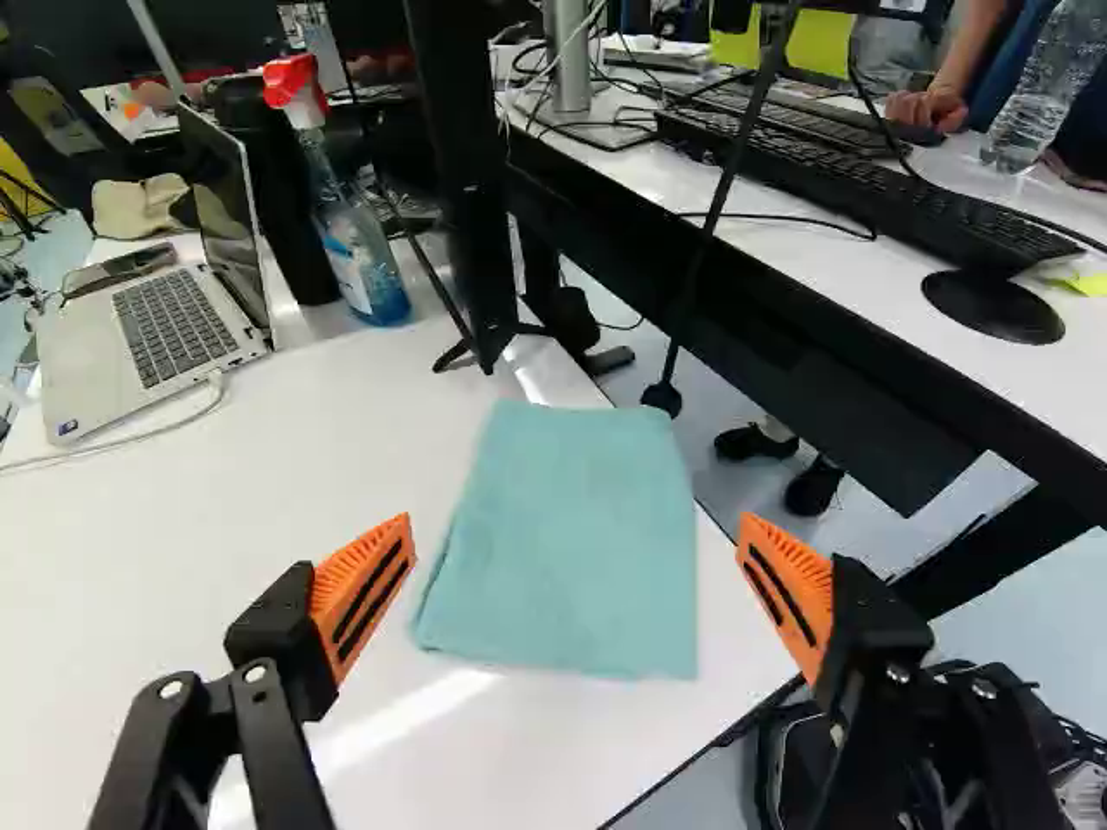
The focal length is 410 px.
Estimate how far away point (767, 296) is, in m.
0.330
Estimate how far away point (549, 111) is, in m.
0.600
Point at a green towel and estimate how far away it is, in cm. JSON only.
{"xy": [566, 562], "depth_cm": 31.4}
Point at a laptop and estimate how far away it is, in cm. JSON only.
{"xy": [128, 344], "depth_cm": 49.6}
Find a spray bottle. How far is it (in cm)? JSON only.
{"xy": [355, 242], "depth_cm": 46.5}
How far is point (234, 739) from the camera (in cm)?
10.0
